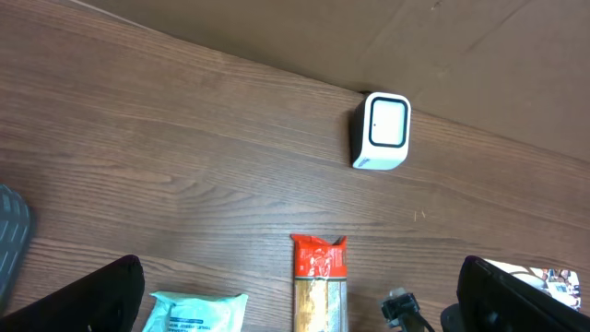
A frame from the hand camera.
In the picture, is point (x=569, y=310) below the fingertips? yes
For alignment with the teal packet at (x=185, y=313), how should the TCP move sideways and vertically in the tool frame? left by 15.1 cm and down by 28.3 cm
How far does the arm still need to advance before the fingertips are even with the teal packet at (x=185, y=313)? ~20.4 cm
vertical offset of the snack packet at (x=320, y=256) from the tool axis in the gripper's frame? down by 28.0 cm
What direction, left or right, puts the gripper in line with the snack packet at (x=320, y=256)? right
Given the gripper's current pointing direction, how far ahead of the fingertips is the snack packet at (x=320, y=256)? ~30.9 cm
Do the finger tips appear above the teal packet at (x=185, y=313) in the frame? yes
